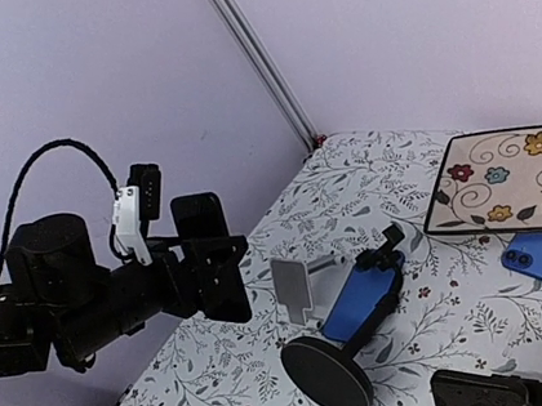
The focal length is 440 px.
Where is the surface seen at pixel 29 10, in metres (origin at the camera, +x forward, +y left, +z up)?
(0.601, 0.400, 0.311)

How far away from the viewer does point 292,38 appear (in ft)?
2.629

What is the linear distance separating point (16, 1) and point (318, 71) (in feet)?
1.857

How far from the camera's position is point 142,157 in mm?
763

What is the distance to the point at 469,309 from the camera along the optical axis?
1.496ft

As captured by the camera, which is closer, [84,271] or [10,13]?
[84,271]

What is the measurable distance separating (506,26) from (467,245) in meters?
0.309

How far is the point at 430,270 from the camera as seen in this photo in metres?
0.532

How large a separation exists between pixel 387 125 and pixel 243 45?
33.4 cm

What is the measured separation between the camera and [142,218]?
1.320 feet

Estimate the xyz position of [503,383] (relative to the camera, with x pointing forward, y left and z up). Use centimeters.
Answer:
(23.6, -14.6, -11.5)

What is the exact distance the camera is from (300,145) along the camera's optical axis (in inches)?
39.04

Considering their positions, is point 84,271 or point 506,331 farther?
point 506,331

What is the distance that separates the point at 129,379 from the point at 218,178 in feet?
1.408

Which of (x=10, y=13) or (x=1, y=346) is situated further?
(x=10, y=13)

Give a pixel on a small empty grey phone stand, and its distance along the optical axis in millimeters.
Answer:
(298, 286), 551 millimeters

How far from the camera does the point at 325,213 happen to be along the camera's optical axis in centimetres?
74.5

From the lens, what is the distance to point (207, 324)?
0.706 m
